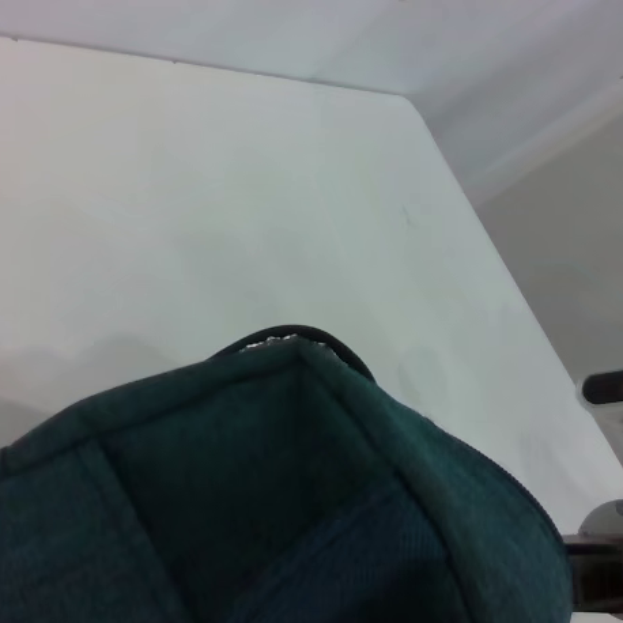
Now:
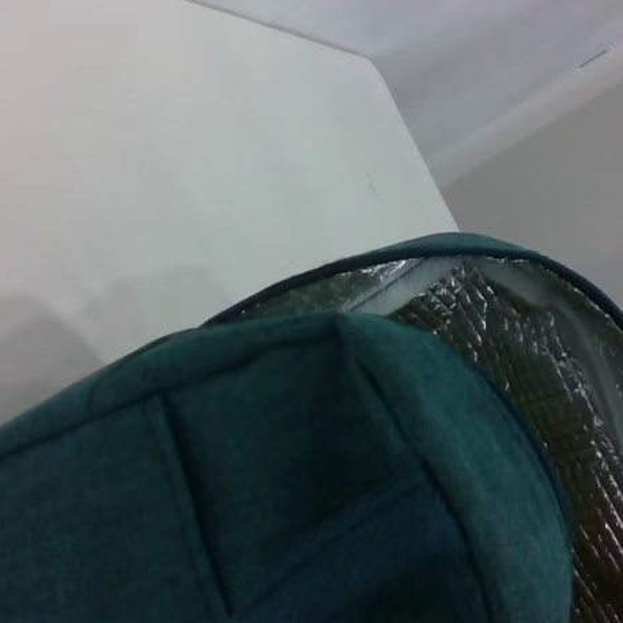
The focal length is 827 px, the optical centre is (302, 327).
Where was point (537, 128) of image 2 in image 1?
[583, 137]
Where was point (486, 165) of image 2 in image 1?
[533, 175]
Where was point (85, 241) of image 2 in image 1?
[148, 302]
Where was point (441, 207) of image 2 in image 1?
[477, 226]
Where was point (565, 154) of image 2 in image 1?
[611, 161]
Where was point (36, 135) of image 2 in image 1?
[104, 213]
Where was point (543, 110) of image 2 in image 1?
[586, 121]
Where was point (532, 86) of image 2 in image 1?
[571, 101]
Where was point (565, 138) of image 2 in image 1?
[611, 145]
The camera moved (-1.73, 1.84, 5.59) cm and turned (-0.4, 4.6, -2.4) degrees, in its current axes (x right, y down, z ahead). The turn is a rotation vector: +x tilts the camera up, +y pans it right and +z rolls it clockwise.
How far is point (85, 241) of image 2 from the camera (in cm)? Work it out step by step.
Match in image 1: (148, 302)
Lens distortion: small
Without the rotation = (148, 302) rotated by (0.4, -4.6, 2.4) degrees = (79, 288)
Shift in y = 288 − 241 = 47 px
Pixels from centre = 288 − 327 = -39 px
Depth = (focal length × move down − pixels from centre × move ahead) / shift = (827 × 1.84 − (-39) × 5.59) / 47 = (1521.68 − (-218.01)) / 47 = 1739.69 / 47 = 37.0 cm
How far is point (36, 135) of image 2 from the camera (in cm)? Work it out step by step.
Match in image 1: (104, 213)
Lens distortion: small
Without the rotation = (104, 213) rotated by (0.4, -4.6, 2.4) degrees = (37, 195)
Shift in y = 195 − 135 = 60 px
Pixels from centre = 195 − 327 = -132 px
Depth = (focal length × move down − pixels from centre × move ahead) / shift = (827 × 1.84 − (-132) × 5.59) / 60 = (1521.68 − (-737.88)) / 60 = 2259.56 / 60 = 37.7 cm
